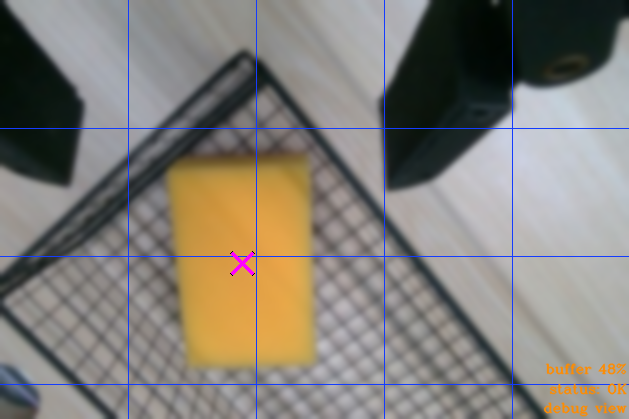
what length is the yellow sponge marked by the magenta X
11.2 cm

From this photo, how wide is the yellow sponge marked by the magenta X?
6.8 cm

